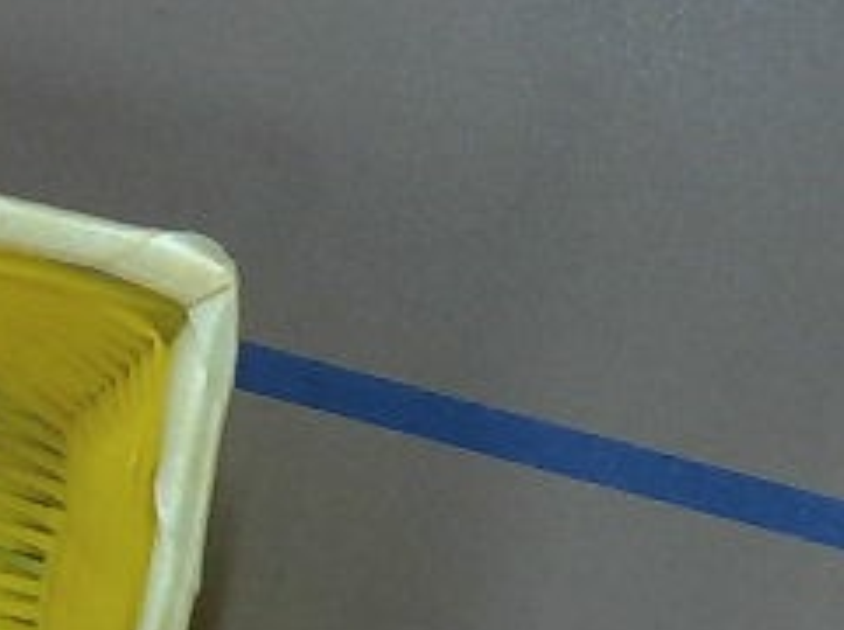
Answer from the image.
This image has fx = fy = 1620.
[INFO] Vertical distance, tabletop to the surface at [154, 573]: 2.9 inches
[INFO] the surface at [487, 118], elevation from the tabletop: 0.0 inches
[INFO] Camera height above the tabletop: 13.4 inches
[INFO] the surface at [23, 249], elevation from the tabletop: 2.9 inches
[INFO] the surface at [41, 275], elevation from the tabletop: 2.7 inches
